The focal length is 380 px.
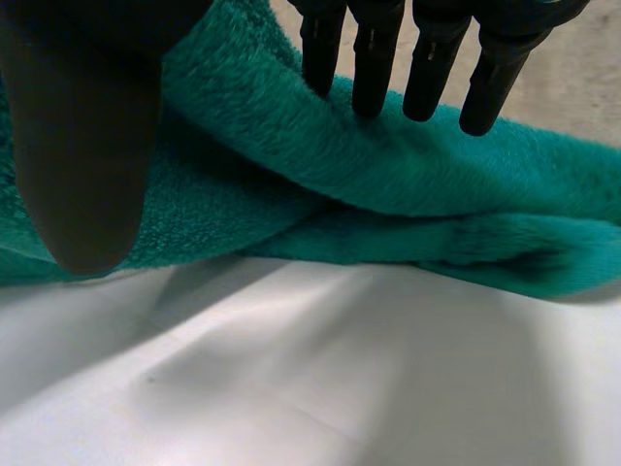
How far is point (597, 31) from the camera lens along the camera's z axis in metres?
0.454

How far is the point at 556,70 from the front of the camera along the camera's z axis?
0.488m

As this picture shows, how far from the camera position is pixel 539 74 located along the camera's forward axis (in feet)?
1.639

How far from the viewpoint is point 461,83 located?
0.557m

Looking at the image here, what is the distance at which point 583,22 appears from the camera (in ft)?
1.503

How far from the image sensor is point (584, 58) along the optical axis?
469 millimetres

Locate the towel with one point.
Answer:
[388,175]
